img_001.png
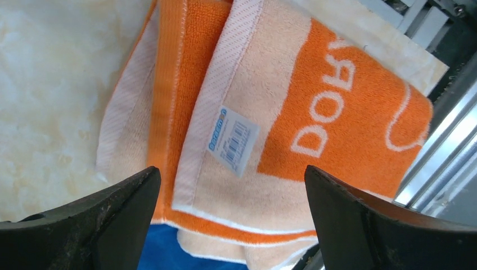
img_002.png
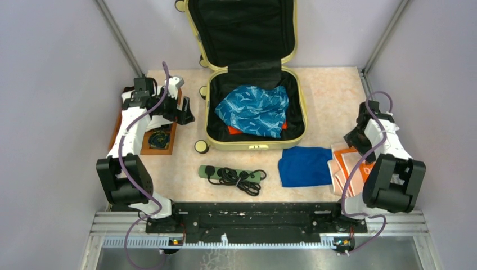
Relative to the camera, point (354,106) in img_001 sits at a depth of 17.6cm.
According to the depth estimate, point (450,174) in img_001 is 27.0cm from the camera.
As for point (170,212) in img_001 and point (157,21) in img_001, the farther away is point (170,212) in img_001.
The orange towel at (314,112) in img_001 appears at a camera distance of 17.2cm.
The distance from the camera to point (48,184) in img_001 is 20.7cm.
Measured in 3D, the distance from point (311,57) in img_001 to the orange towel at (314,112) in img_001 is 3.8cm.
